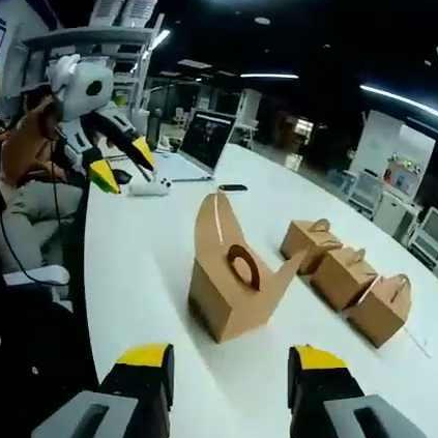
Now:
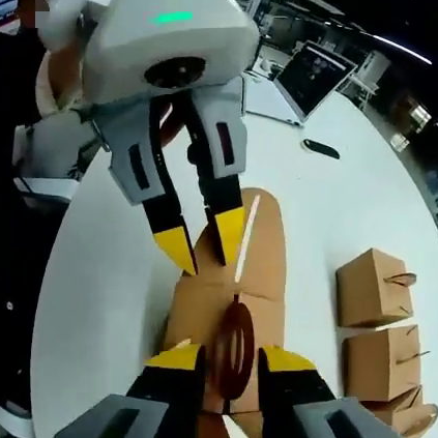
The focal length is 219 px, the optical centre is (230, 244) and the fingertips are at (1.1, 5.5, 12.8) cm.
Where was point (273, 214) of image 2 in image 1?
[227, 206]
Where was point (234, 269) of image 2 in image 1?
[218, 237]
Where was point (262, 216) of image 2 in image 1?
[221, 206]
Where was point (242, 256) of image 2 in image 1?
[219, 228]
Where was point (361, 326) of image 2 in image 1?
[314, 267]
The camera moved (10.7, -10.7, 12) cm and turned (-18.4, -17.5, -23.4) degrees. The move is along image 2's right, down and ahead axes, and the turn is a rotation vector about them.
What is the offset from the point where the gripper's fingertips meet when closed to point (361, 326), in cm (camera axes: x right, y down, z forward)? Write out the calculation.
In image 1: (314, 267)
Lens distortion: too large to triangulate
Depth ≈ 28.0 cm
Right of the camera ≈ 20.5 cm
Down from the camera ≈ 12.8 cm
Offset = (right, down, depth) − fingertips = (20.5, 12.8, 28.0) − (1.1, 5.5, 12.8) = (19.4, 7.3, 15.2) cm
Between the fingers? no
